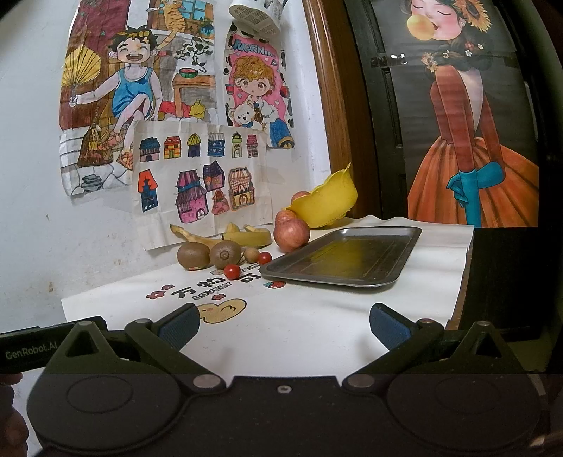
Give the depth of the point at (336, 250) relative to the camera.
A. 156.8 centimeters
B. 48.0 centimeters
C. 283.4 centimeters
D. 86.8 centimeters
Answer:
B
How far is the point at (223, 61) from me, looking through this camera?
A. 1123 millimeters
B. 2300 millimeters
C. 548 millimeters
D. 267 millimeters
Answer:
C
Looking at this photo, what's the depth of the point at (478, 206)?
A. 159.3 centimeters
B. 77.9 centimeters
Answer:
B
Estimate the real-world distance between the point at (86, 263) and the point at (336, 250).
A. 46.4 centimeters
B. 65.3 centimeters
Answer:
A
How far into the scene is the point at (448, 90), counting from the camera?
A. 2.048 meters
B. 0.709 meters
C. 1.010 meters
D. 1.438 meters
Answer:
B
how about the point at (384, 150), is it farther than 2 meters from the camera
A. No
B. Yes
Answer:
A
